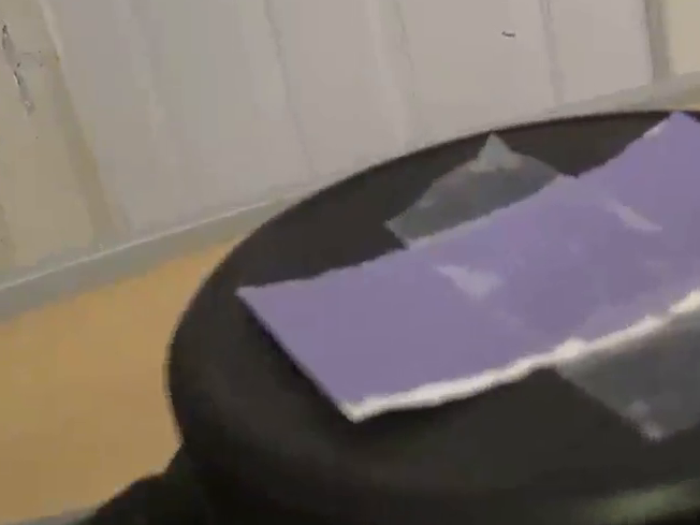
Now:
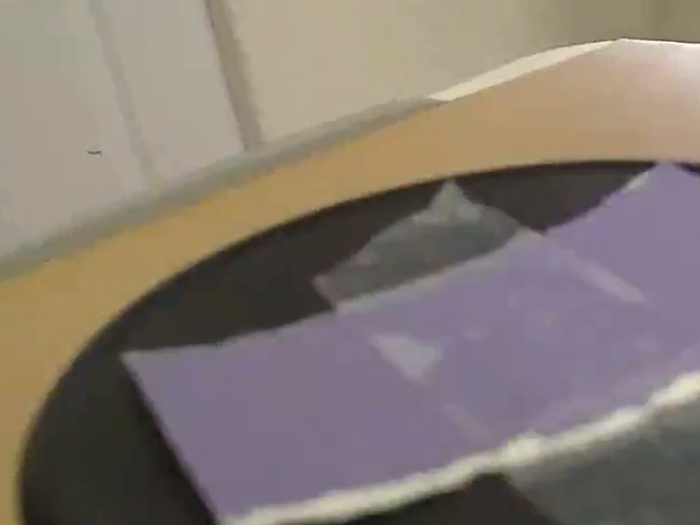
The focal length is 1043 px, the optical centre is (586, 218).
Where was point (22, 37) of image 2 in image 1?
out of view
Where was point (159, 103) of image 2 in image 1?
out of view
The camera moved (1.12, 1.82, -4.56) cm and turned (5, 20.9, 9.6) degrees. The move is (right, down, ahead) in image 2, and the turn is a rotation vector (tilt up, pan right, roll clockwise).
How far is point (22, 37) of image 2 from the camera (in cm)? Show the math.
In image 1: out of view, so can't triangulate
Depth ≈ 106.1 cm
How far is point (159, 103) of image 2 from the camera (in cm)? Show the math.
In image 1: out of view, so can't triangulate
Depth ≈ 110.5 cm
